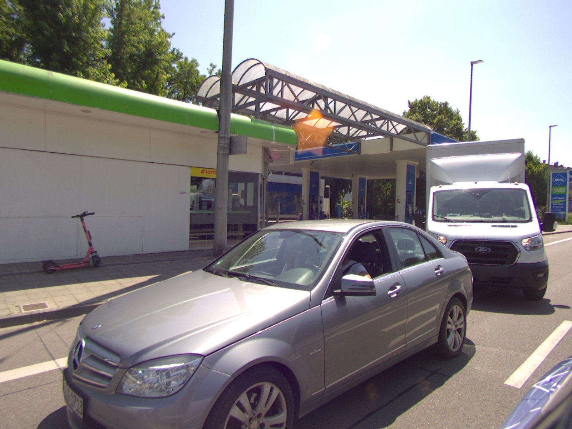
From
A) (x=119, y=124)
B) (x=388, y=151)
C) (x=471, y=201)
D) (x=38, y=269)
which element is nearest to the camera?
(x=38, y=269)

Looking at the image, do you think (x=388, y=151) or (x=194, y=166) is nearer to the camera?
(x=194, y=166)

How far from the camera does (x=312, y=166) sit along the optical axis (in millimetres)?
30632

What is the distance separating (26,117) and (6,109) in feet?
1.19

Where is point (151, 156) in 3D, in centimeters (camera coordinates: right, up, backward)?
(-363, 151, -934)

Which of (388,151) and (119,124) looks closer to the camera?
(119,124)

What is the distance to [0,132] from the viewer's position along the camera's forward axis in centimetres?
697

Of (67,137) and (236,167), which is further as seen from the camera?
(236,167)

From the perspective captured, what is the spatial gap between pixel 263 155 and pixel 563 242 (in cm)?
1730

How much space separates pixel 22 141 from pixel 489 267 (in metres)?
9.47

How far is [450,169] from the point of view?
8.89m

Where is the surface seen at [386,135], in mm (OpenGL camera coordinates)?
(5783, 4392, -20898)

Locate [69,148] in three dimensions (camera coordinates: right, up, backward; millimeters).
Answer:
(-5044, 1493, -7911)

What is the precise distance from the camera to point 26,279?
633cm

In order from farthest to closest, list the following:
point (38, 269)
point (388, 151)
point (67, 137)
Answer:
point (388, 151), point (67, 137), point (38, 269)

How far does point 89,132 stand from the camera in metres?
8.21

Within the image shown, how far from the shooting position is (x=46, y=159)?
300 inches

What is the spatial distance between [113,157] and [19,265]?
315 cm

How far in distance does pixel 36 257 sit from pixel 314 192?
88.0 feet

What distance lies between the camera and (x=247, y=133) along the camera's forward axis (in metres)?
10.2

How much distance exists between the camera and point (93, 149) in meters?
8.27

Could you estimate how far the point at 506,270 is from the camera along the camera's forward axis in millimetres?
6155

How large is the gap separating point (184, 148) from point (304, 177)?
22.1 m
